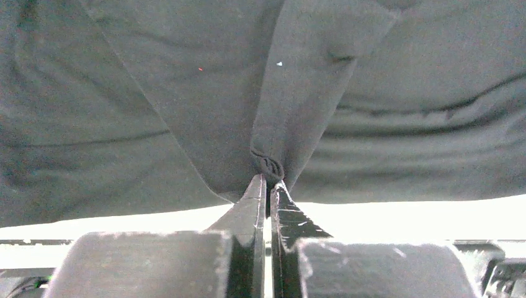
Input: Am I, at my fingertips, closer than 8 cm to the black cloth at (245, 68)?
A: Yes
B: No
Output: B
